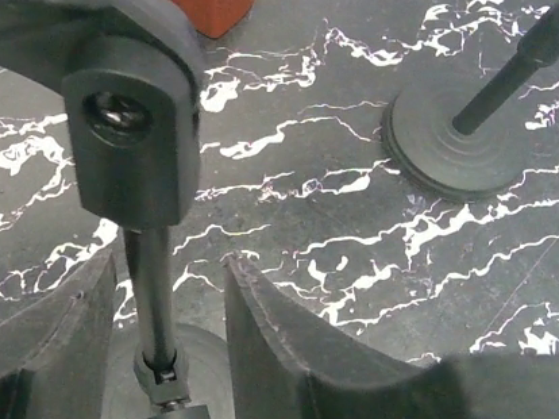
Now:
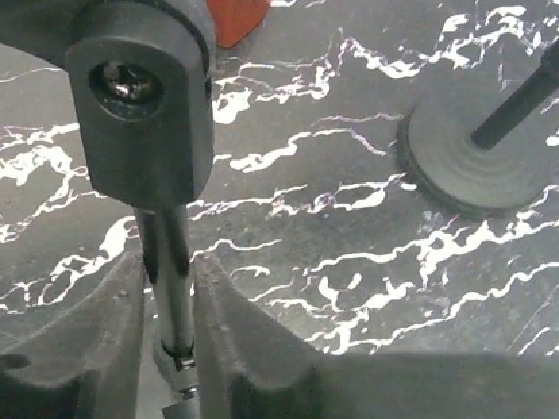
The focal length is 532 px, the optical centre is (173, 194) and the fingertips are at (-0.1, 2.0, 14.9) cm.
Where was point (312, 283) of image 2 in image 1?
[301, 265]
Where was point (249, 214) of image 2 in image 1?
[239, 199]
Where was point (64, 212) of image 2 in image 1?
[57, 201]
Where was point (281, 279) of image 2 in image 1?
[271, 262]
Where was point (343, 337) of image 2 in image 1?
[332, 317]
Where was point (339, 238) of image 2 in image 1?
[327, 222]
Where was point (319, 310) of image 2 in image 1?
[308, 291]
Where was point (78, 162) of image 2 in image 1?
[71, 152]
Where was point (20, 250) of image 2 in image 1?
[15, 239]
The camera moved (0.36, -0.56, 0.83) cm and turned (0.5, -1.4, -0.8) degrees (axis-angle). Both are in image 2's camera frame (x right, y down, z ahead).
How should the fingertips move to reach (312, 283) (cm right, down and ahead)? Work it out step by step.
In image 1: (301, 265)
Lens distortion: small, but the parallax is too slight for a reliable depth
Depth by eye ~ 36.6 cm
Right of the camera = (x - centre x) * depth / focal length = (312 - 173) * 36.6 / 532 = 9.6 cm
Down from the camera = (y - centre y) * depth / focal length = (283 - 194) * 36.6 / 532 = 6.1 cm
Offset = (right, down, depth) - fingertips = (9.6, 6.1, 36.6) - (-0.1, 2.0, 14.9) = (9.7, 4.1, 21.7) cm
Between the fingers? no
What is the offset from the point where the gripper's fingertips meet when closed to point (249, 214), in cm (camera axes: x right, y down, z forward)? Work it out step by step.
In image 1: (239, 199)
Lens distortion: small
Corrected for the turn = (239, 199) rotated by (-0.5, 1.4, 0.8) degrees = (252, 205)
Shift in y = 205 - 214 = -9 px, too small to triangulate
Depth by eye ~ 38.7 cm
Right of the camera = (x - centre x) * depth / focal length = (249 - 173) * 38.7 / 532 = 5.5 cm
Down from the camera = (y - centre y) * depth / focal length = (214 - 194) * 38.7 / 532 = 1.5 cm
Offset = (right, down, depth) - fingertips = (5.5, 1.5, 38.7) - (-0.1, 2.0, 14.9) = (5.6, -0.5, 23.8) cm
Between the fingers? no
